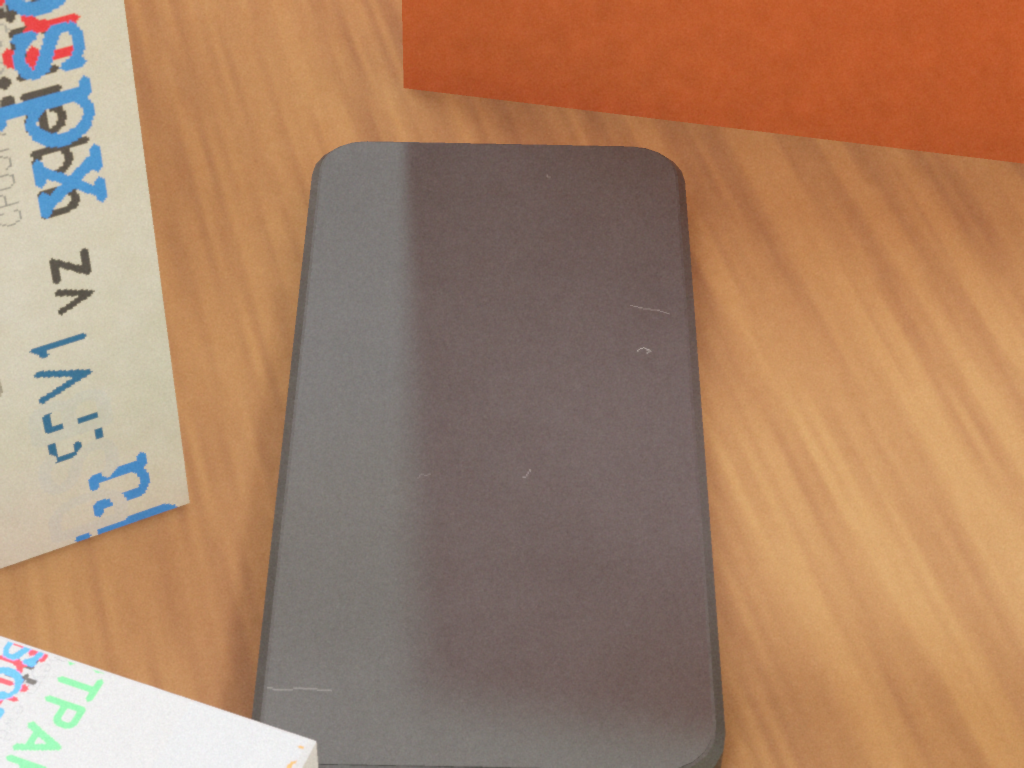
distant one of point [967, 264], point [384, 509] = Point [967, 264].
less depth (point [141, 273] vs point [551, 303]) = Point [141, 273].
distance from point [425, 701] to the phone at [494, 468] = 4.7 centimetres.
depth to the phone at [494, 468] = 35.4 centimetres.
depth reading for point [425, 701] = 32.1 centimetres.
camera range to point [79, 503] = 34.5 centimetres.
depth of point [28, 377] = 32.3 centimetres.
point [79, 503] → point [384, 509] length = 4.8 centimetres.
